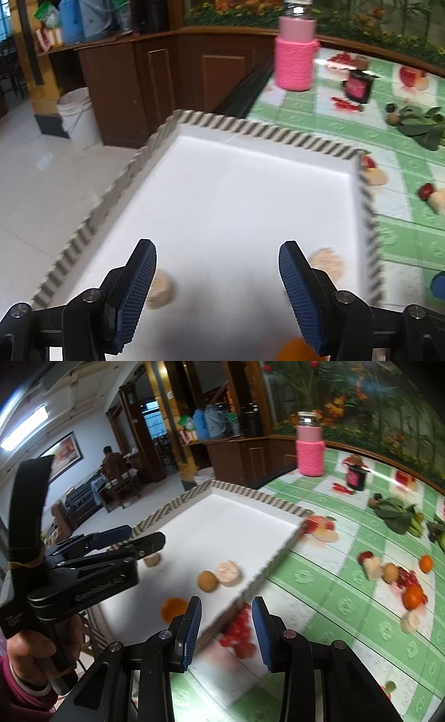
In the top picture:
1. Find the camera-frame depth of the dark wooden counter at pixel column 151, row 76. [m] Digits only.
1.328
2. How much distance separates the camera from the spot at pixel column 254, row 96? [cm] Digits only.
43.8
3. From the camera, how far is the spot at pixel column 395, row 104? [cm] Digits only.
42.1
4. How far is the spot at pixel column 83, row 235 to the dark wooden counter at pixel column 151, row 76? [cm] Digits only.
134.3
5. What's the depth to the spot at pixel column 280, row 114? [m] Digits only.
0.400
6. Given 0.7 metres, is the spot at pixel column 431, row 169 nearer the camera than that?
Yes.
